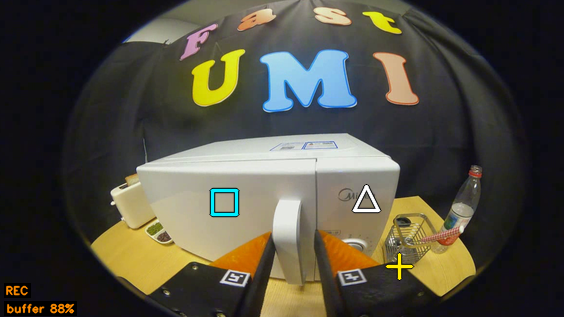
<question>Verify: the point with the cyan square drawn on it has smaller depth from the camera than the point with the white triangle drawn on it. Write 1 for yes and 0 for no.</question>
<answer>0</answer>
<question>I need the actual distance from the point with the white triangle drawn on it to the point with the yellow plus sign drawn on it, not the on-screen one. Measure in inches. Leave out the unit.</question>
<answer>2.9</answer>
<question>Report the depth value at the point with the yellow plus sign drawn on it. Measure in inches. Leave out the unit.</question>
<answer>2.0</answer>
